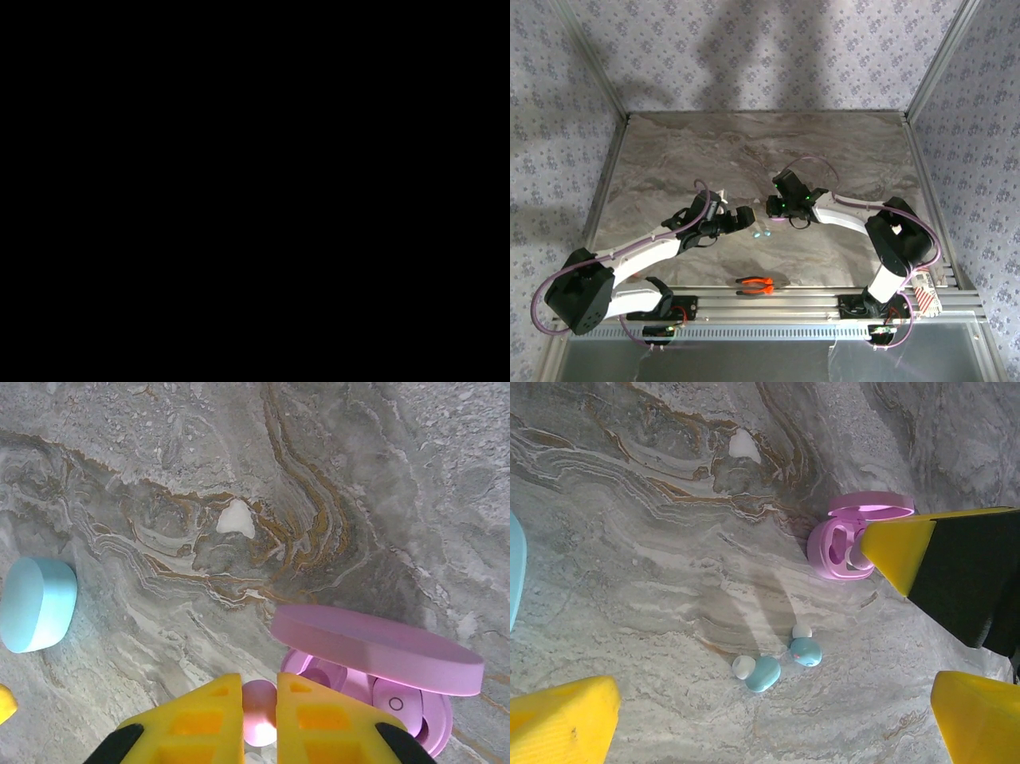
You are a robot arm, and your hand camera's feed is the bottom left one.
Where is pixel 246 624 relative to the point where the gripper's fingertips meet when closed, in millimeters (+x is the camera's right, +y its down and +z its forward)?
(-6, -11, 55)

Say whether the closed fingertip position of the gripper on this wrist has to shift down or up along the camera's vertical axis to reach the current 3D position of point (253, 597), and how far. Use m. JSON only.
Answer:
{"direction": "up", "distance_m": 0.024}

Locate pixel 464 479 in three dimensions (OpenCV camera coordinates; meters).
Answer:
(0.076, -0.034, 0.113)

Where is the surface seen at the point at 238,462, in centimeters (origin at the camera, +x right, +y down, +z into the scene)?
(-0.9, -5.5, 15.2)

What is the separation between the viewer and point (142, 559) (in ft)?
0.579

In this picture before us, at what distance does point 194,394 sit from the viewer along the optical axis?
164 mm

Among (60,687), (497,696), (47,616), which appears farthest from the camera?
(60,687)

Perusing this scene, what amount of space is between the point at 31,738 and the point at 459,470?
0.297m

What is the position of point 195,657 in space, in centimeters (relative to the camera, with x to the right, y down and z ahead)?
(-3.1, 4.4, 16.0)

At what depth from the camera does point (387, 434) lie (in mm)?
124

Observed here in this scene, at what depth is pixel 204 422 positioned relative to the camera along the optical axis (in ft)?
0.527

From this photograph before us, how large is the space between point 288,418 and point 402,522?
69mm

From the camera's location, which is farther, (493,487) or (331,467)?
(331,467)

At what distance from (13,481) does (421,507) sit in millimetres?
274

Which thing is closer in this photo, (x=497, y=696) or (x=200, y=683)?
(x=497, y=696)

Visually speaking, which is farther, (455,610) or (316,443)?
(316,443)

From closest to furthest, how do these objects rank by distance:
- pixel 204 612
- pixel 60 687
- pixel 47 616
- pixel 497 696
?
pixel 497 696
pixel 204 612
pixel 47 616
pixel 60 687

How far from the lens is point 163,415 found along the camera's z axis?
0.172m

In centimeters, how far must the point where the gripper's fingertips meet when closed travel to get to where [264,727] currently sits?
1.1

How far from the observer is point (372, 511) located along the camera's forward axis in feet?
0.413

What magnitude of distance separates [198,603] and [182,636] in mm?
20

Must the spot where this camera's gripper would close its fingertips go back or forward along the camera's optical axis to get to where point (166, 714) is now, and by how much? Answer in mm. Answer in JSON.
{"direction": "back", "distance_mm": 25}

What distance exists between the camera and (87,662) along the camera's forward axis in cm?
19.4

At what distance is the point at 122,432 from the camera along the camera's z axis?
18.6 cm

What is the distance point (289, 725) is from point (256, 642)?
8.3 cm

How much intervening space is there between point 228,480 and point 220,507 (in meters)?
0.014

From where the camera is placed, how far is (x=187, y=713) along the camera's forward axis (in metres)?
0.071
